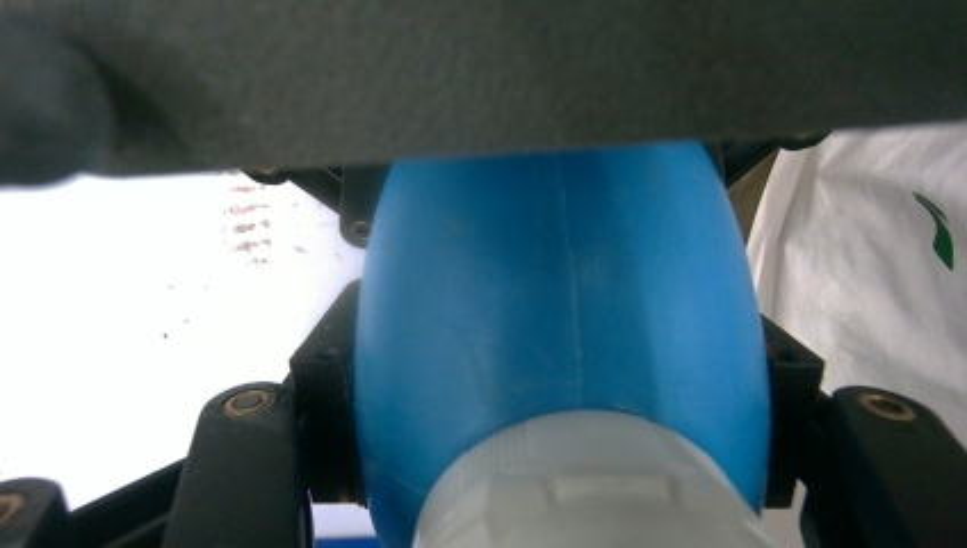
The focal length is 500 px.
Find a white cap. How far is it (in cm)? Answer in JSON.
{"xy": [584, 478], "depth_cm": 5.2}
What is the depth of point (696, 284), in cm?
6.8
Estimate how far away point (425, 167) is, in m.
0.072
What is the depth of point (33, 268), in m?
0.304
